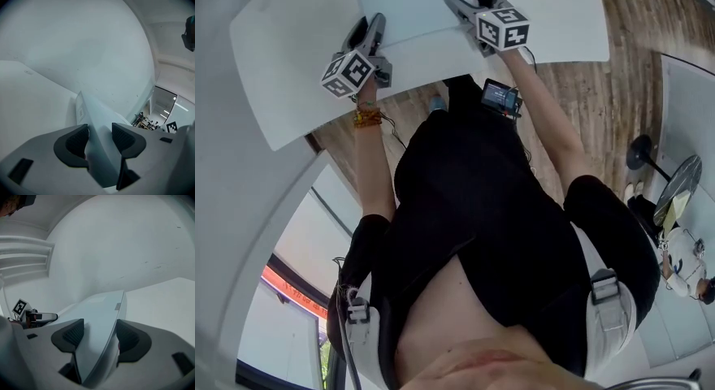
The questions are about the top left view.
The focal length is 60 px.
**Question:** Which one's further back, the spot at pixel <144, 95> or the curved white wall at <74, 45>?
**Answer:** spot at pixel <144, 95>

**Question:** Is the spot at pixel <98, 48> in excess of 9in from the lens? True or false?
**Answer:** true

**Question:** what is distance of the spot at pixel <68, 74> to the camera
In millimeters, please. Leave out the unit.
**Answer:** 487

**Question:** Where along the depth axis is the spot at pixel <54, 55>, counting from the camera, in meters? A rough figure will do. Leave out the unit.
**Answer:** 0.36

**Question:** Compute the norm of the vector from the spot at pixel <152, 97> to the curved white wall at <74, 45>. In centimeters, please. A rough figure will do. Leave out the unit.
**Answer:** 333

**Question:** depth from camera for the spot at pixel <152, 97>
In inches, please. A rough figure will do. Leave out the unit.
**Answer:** 82

